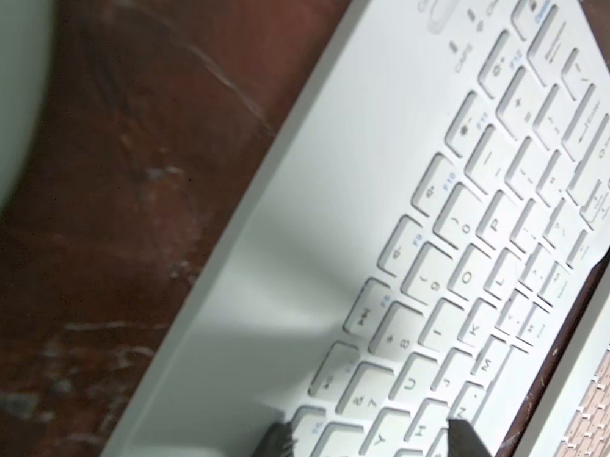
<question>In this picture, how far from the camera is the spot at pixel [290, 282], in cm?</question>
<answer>8.8 cm</answer>
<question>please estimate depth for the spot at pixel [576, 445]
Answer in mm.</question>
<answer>218 mm</answer>
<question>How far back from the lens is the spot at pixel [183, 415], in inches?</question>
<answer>3.4 in</answer>
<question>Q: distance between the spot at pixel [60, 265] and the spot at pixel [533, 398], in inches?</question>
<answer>7.6 in</answer>
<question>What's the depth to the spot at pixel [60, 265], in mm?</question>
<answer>72 mm</answer>
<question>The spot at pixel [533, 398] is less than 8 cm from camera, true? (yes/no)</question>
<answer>no</answer>
